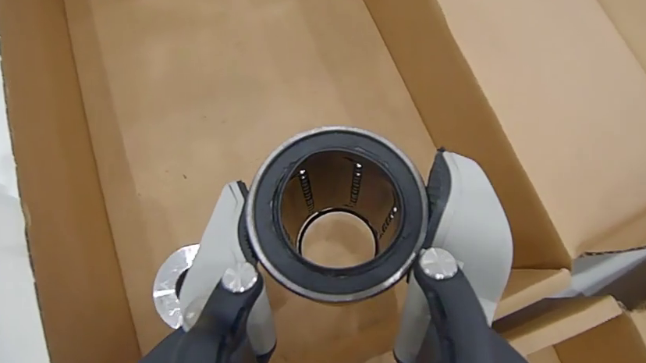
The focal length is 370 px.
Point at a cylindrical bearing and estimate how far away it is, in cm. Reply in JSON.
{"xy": [266, 224], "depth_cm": 10.6}
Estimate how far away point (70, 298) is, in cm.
16.1
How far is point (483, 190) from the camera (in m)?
0.105
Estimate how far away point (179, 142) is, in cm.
23.2
